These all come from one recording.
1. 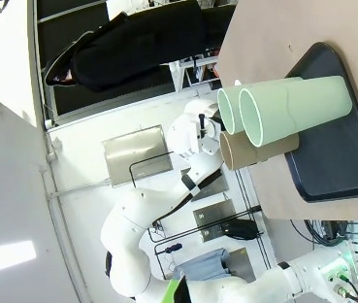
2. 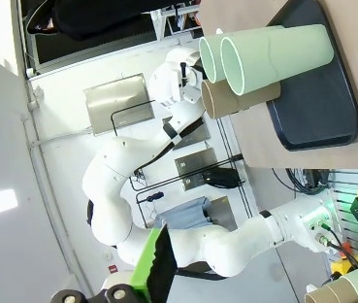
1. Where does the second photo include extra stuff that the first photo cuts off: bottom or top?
Bottom
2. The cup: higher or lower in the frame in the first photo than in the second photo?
Lower
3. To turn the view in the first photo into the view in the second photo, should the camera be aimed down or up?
Down
